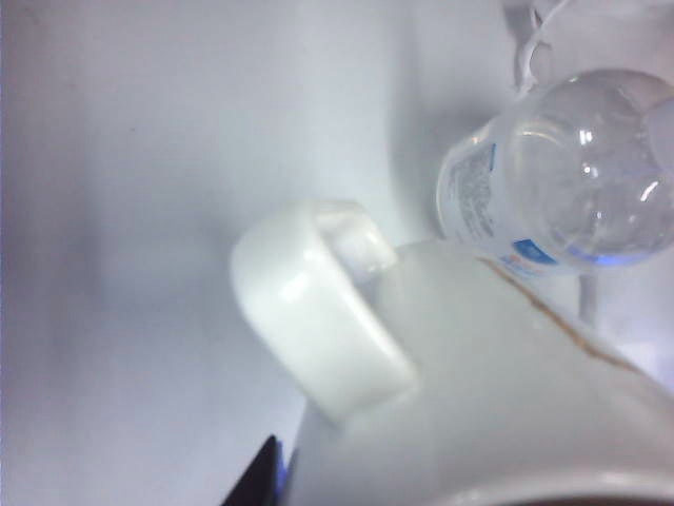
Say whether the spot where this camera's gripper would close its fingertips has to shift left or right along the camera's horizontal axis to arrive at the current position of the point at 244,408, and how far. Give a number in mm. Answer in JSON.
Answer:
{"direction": "left", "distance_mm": 38}

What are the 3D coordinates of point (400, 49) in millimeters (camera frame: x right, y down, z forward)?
(30, -114, 266)

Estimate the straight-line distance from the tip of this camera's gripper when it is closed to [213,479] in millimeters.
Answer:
148

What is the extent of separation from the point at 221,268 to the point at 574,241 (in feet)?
0.520

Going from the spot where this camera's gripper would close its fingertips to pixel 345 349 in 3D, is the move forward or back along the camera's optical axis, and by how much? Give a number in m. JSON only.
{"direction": "back", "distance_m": 0.020}

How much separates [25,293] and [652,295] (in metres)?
0.335

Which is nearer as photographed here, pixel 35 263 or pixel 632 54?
pixel 35 263

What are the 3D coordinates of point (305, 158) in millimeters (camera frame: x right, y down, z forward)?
(-21, -49, 246)

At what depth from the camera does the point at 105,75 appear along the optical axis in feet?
0.735

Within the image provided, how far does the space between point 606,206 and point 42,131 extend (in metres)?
0.243

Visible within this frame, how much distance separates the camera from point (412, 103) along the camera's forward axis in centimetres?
26.5

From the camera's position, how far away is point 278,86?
0.246 meters

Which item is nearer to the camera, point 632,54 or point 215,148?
point 215,148

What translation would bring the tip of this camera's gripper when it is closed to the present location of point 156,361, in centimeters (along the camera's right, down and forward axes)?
(-7.7, 1.0, 12.2)

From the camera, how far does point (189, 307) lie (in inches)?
8.79

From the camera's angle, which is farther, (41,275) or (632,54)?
(632,54)

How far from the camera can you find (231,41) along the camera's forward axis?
0.241 metres

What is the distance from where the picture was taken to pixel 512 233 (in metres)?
0.215

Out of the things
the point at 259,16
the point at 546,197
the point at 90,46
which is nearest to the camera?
the point at 546,197

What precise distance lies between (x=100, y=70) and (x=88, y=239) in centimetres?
8.0

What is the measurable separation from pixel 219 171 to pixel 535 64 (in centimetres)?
19.8

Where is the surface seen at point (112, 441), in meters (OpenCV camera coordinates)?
(-0.102, 0.081, 0.209)

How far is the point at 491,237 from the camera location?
0.228 meters

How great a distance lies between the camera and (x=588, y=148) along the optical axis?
7.52 inches

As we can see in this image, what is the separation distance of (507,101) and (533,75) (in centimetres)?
2.6

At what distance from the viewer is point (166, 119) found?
229 millimetres

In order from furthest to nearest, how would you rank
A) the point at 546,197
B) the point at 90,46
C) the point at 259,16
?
the point at 259,16 > the point at 90,46 > the point at 546,197
